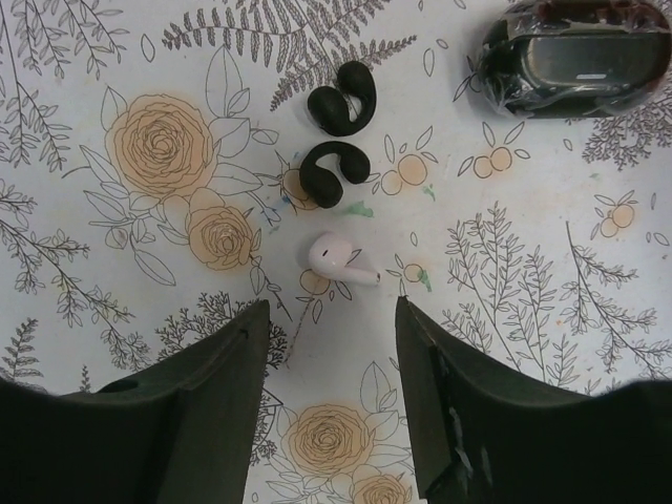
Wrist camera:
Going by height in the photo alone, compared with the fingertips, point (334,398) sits lower.
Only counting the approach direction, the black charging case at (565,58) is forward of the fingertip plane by 0.058 metres.
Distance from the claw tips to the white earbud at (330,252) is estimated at 0.030 metres.
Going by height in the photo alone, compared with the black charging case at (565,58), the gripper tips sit lower.
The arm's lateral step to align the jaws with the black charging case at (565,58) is 0.078 metres right.
